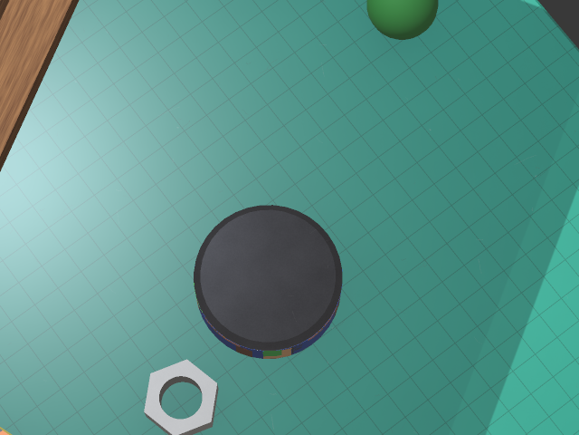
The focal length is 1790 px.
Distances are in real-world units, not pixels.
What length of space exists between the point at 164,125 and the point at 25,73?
0.088 meters

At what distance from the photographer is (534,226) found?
1.063m

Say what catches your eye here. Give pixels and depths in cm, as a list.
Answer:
- can (268, 281): 101.7 cm

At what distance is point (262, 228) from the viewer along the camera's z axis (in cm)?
102.5

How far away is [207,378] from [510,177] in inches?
8.61

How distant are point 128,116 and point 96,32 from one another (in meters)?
0.057

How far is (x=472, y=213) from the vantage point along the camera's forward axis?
106.4 cm

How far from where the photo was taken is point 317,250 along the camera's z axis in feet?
3.353

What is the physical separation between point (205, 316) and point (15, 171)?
0.152 metres

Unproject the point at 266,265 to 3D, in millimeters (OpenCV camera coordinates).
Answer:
(-13, 28, 1020)

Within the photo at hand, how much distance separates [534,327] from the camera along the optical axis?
1.047 meters

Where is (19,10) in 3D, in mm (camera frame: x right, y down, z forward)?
(-162, -124, 1079)

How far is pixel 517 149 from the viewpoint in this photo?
1.074 metres

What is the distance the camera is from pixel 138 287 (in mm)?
1052

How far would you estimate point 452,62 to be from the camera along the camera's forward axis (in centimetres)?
108.8
